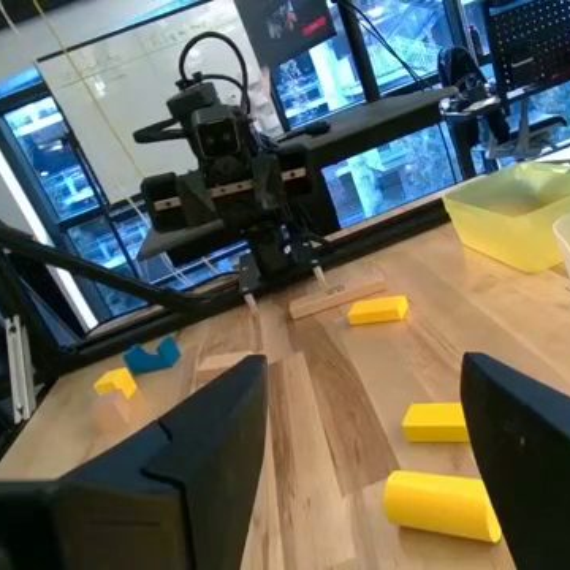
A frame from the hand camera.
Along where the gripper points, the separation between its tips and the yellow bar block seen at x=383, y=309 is 0.41 meters.
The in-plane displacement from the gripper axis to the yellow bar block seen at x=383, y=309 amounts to 0.06 meters right and 0.16 meters down.
